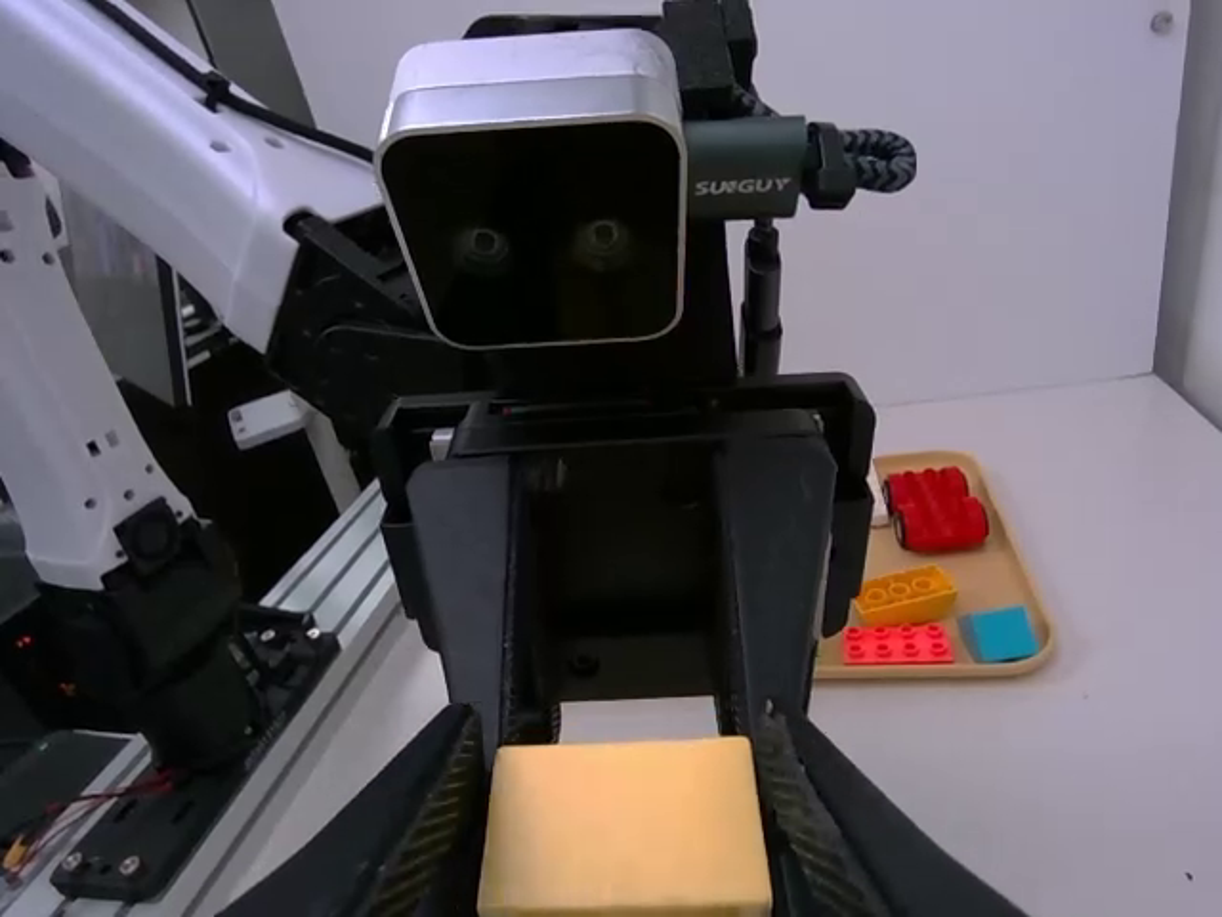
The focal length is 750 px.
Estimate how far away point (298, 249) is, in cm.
22.5
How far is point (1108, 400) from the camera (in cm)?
69.6
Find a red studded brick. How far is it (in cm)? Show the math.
Location: (898, 646)
Edges: (842, 644), (949, 644)
Size in the image = 949 − 842 = 107 px
Physical size ≈ 6.3 cm
Depth = focal length × physical size ÷ size in the image = 750 × 6.3 ÷ 107 = 44.2 cm
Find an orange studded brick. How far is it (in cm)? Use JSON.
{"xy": [905, 593], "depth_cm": 49.2}
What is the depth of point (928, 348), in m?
0.739
